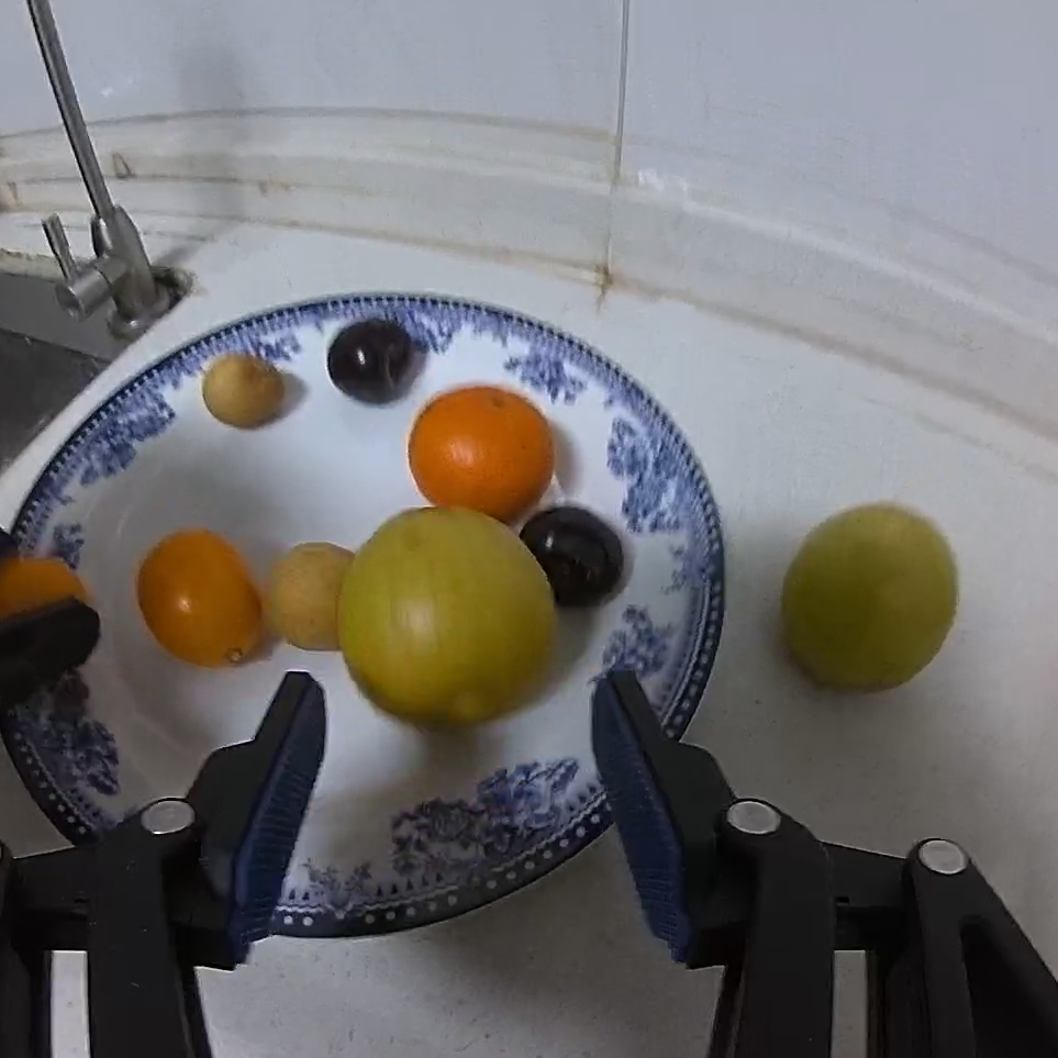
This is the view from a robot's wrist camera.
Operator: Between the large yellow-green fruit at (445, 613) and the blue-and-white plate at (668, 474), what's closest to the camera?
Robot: large yellow-green fruit
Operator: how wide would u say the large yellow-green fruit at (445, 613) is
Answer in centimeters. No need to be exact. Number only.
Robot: 5
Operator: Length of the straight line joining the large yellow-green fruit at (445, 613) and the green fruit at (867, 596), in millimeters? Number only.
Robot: 98
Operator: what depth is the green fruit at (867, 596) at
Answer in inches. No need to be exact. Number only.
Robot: 5
